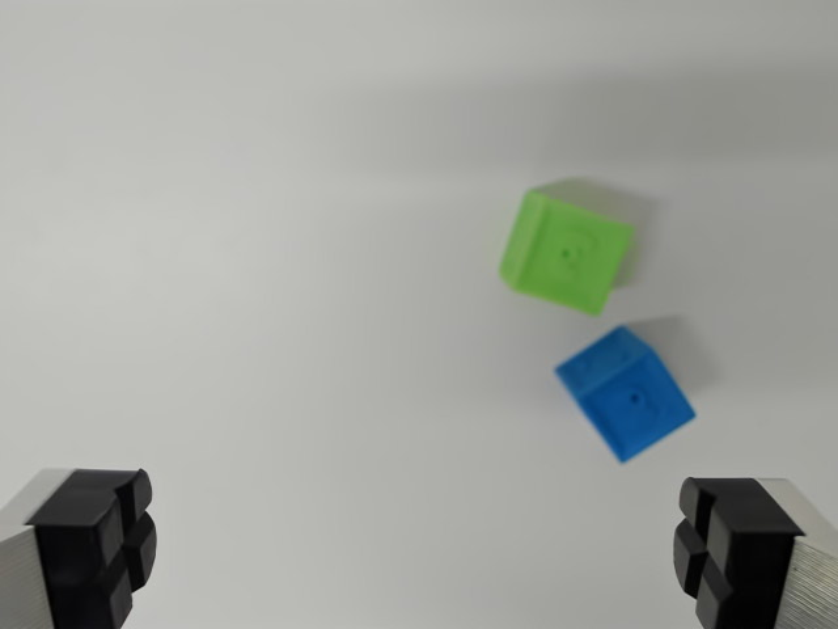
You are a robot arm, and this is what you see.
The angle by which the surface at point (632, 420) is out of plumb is 86°.
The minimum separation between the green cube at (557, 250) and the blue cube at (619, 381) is 3.3 cm.
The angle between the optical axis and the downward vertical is 14°.
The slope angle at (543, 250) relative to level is 1°.
